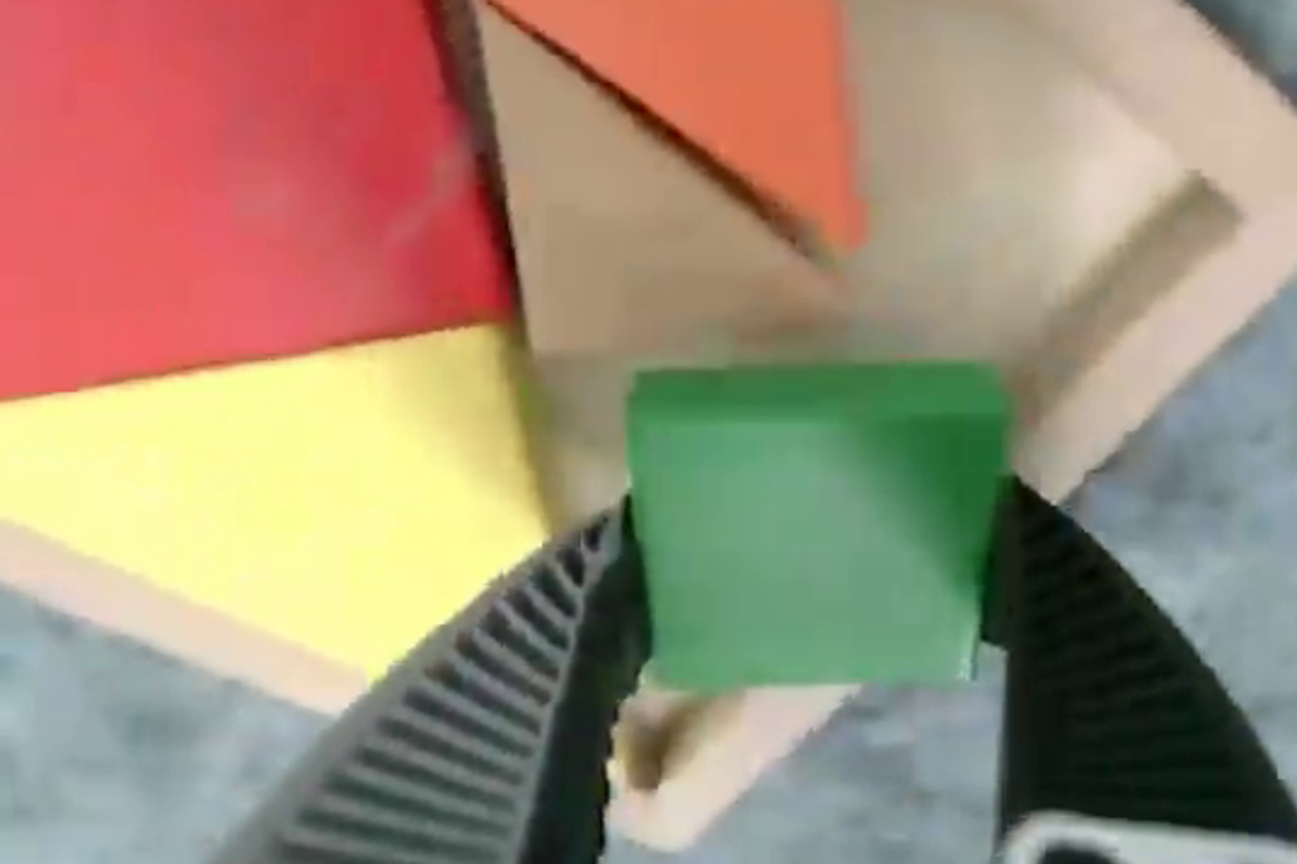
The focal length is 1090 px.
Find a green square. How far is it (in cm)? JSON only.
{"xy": [814, 499], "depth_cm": 11.2}
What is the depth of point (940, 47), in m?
0.102
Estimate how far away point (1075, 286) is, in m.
0.115
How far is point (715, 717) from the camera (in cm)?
14.4
